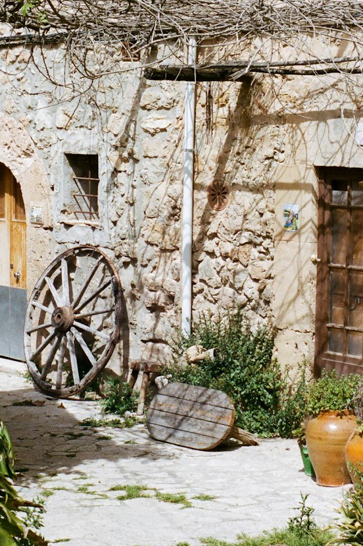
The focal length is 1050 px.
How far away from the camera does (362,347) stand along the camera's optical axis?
27.5ft

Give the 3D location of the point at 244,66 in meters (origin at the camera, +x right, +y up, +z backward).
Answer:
(0.51, 1.65, -8.50)

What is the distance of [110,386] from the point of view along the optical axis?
973 centimetres

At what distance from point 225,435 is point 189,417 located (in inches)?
15.2

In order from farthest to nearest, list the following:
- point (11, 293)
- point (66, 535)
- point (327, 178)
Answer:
point (11, 293) > point (327, 178) > point (66, 535)

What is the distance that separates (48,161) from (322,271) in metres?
3.31

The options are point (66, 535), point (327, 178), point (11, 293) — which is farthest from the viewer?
point (11, 293)

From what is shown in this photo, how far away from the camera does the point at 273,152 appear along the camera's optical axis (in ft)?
28.9

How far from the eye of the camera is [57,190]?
1040 centimetres

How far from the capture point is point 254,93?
8915mm

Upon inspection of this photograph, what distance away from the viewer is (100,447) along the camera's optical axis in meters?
8.30

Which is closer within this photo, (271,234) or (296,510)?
(296,510)

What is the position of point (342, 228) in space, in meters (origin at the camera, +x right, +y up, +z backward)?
(1.29, 0.36, -8.50)

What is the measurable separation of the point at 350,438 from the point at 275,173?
108 inches

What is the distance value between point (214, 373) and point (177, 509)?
2157 mm

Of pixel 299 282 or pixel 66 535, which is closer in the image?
pixel 66 535

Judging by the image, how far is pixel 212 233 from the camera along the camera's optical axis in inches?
362

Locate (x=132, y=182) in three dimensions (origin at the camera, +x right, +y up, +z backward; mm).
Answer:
(-454, 838, -9734)

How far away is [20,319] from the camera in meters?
11.2

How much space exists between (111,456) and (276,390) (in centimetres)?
157

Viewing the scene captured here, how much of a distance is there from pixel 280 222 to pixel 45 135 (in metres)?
2.92

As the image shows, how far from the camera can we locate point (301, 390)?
859 centimetres

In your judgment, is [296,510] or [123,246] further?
[123,246]
